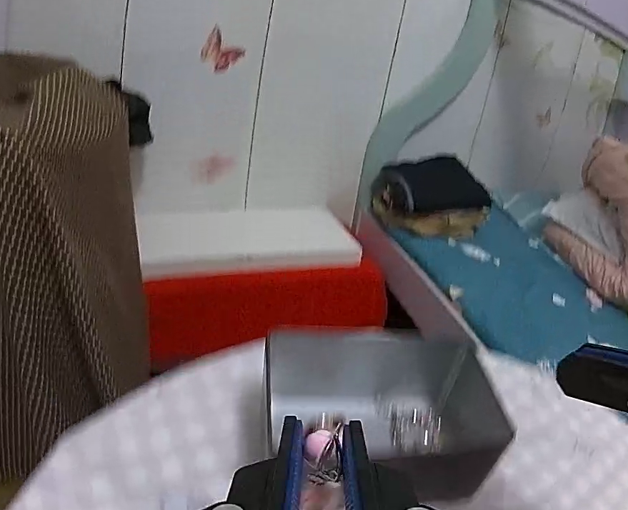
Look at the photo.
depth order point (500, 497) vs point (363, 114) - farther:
point (363, 114)
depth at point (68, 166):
55.0 centimetres
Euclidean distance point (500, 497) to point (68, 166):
64.0 centimetres
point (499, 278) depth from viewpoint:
111.6 centimetres
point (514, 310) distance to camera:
99.6 centimetres
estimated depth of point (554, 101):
149.3 centimetres
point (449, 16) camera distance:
123.5 centimetres
